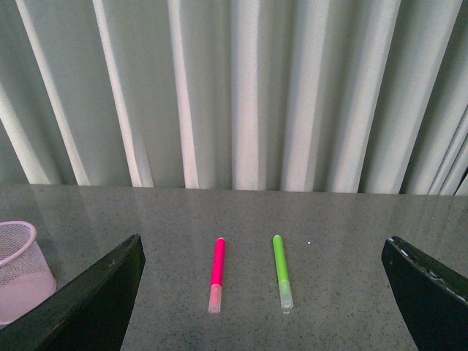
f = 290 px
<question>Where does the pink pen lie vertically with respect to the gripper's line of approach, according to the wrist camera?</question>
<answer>You need 26.4 centimeters down.</answer>
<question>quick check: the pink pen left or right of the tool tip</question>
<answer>My answer: left.</answer>
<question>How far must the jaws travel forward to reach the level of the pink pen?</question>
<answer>24.0 centimeters in the pointing direction.</answer>
